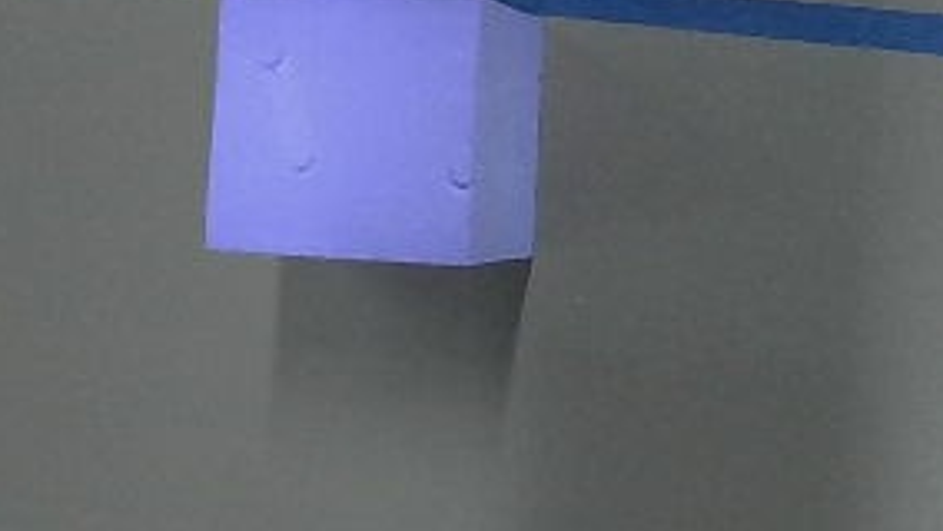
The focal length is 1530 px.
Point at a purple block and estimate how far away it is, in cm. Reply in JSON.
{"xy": [373, 111], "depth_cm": 34.1}
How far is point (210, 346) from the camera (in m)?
0.41
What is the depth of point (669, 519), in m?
0.39
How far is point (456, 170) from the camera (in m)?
0.34
